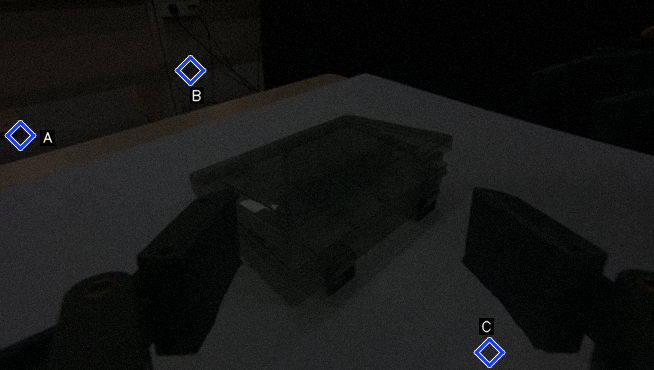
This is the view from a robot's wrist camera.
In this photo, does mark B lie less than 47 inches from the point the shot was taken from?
No
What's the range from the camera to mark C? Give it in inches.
8.3 inches
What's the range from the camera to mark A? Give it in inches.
68.5 inches
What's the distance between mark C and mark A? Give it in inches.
91.4 inches
